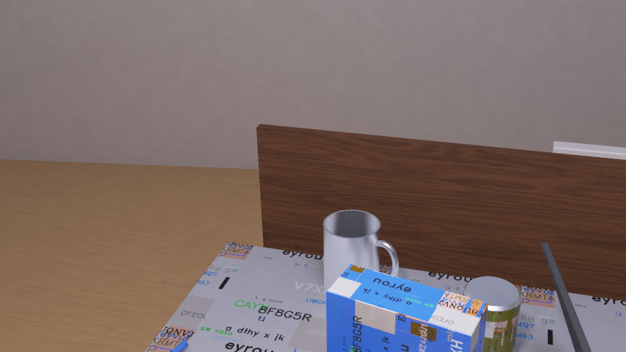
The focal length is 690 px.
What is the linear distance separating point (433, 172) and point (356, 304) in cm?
60.8

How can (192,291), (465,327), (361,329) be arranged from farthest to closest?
1. (192,291)
2. (361,329)
3. (465,327)

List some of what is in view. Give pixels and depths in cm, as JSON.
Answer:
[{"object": "can", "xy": [498, 311], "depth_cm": 87.0}, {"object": "mug", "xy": [353, 247], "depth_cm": 102.3}]

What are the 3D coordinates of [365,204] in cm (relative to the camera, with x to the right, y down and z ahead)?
(10.1, 5.6, 133.8)

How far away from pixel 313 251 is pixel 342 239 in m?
0.41

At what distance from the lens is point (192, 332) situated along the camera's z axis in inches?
39.65

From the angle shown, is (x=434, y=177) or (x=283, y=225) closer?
(x=434, y=177)

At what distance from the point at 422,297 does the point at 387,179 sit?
0.61 metres

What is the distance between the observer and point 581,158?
118.1 centimetres

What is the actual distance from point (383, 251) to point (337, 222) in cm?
30.6

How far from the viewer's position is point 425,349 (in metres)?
0.68

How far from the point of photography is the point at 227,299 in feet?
3.54

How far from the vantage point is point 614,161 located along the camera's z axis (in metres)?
1.17

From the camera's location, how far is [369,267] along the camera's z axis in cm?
104.9

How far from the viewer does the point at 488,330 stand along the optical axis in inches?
34.84

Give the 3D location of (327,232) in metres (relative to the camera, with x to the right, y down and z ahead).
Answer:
(0.021, 0.084, 1.036)

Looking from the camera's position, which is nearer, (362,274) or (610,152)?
(362,274)

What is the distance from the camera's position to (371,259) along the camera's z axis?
1.04 metres
